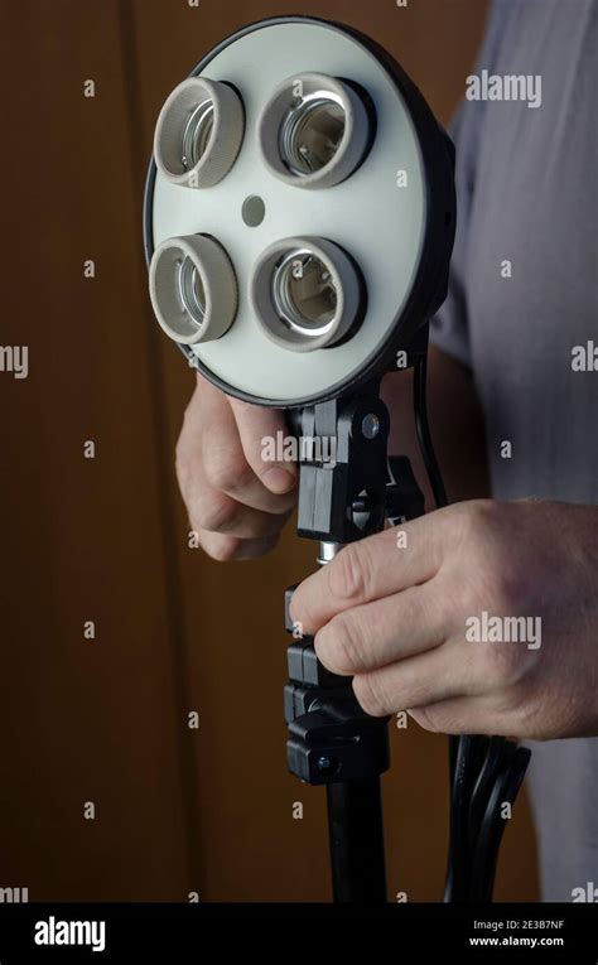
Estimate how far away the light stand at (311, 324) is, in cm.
39.0
